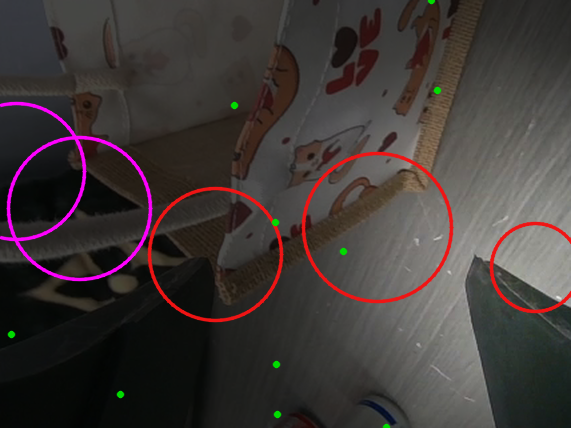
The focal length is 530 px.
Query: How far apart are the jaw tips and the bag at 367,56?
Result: about 94 mm
